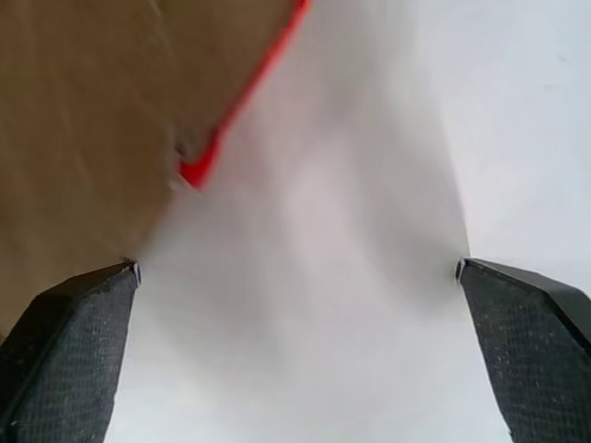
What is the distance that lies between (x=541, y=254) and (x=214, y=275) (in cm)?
7.2

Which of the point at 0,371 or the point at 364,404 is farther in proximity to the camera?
the point at 364,404

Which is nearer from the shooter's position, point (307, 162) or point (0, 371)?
point (0, 371)

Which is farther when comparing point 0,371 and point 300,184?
point 300,184

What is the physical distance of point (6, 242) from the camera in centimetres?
9.3

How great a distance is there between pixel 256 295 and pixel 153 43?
0.06 meters

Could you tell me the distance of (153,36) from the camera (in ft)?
0.26

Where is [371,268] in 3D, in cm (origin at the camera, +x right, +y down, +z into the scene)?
(1.7, 1.0, 10.6)

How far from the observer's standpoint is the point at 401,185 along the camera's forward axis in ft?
0.33

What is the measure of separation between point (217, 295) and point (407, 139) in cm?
5.3

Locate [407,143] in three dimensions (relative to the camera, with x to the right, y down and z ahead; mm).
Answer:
(23, -16, 99)

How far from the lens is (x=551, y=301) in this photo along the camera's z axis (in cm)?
7.3

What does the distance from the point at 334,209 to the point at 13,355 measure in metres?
0.07

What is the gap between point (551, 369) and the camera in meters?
0.07

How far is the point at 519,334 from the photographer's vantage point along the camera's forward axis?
80 millimetres

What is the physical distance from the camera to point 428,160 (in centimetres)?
10.0

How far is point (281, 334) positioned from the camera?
108 mm

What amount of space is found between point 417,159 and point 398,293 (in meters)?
0.03

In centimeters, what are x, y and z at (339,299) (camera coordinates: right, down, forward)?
(1.0, 1.8, 10.7)

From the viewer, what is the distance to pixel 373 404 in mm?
109
